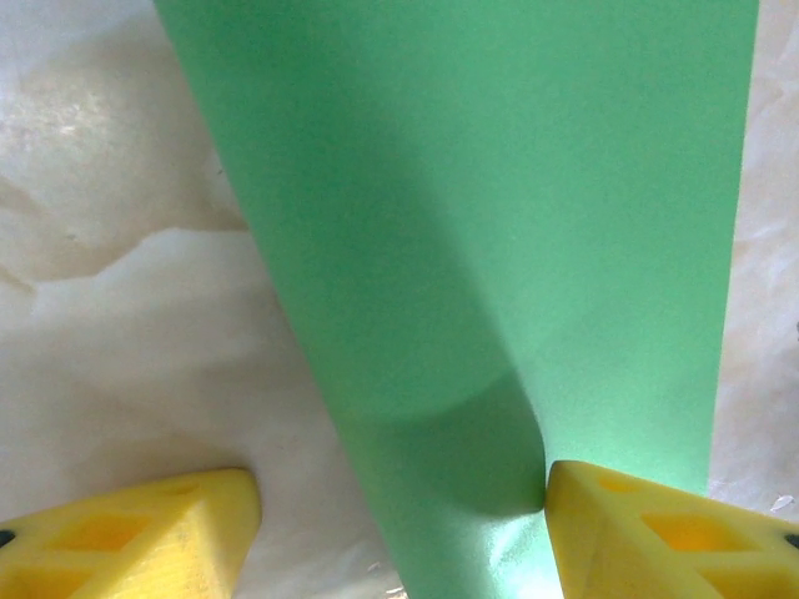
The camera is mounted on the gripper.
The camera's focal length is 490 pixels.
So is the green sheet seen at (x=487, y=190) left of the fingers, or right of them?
right

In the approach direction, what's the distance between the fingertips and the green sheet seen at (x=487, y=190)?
0.4 inches

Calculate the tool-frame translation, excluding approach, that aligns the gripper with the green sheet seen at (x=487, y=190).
right: 0.6 inches; up: 2.1 inches

